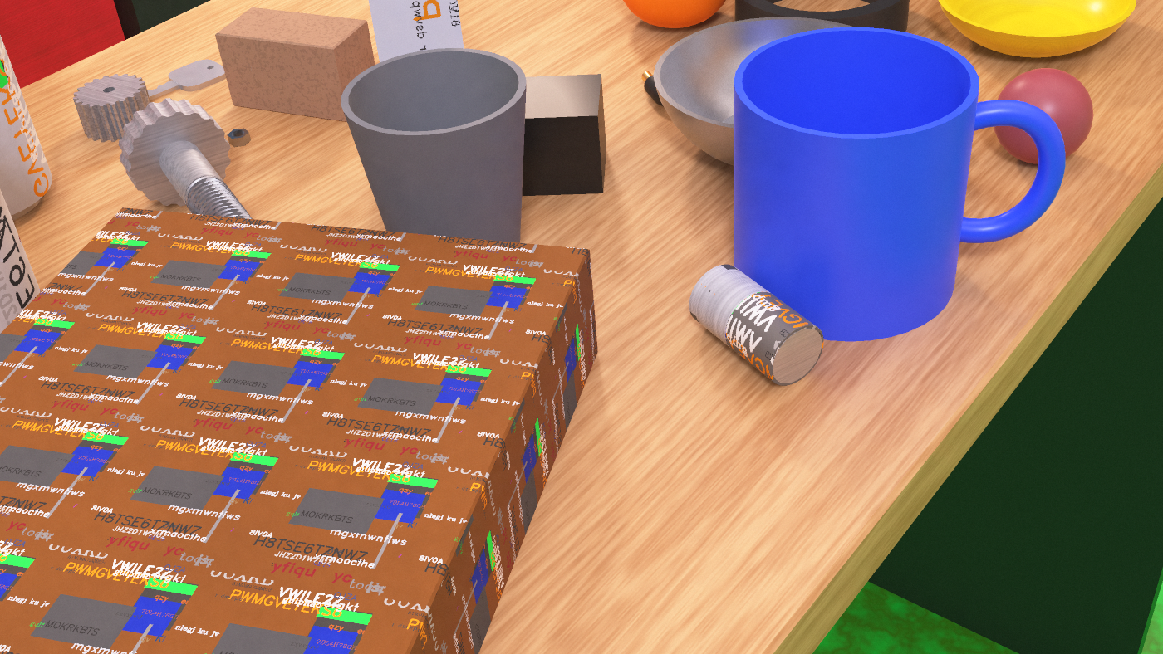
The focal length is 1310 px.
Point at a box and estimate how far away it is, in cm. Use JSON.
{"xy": [293, 61], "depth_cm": 67.0}
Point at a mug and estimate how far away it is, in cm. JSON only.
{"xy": [871, 195], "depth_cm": 46.9}
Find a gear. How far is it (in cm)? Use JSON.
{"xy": [110, 105], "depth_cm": 67.2}
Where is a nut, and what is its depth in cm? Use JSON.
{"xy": [238, 137], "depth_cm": 66.6}
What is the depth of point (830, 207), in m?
0.475
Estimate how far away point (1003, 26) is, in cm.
70.7
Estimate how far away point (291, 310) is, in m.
0.466
